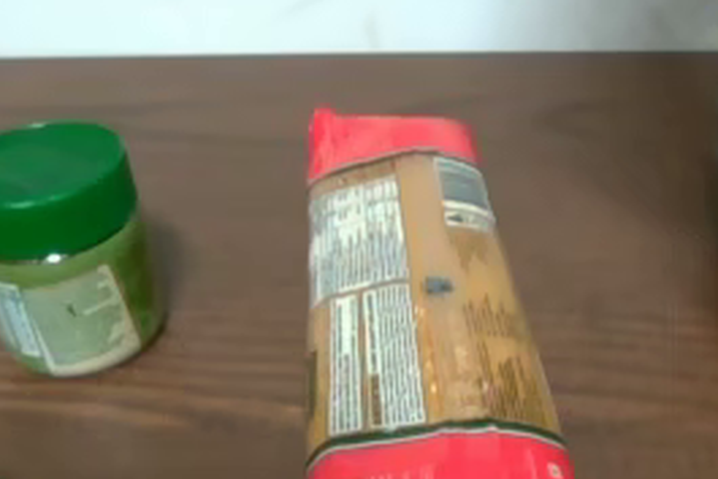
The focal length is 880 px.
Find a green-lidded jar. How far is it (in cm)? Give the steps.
Position in the image: (36, 185)
Endpoints: (23, 129), (92, 368)
Apparent span = sqrt((92 - 23)^2 + (368 - 129)^2) = 249 px
Real span ≈ 9.8 cm
Depth = focal length * real span / apparent span = 880 * 9.8 / 249 = 34.6 cm
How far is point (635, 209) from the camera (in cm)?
44.3
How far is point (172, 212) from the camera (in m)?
0.45
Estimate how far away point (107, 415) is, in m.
0.34
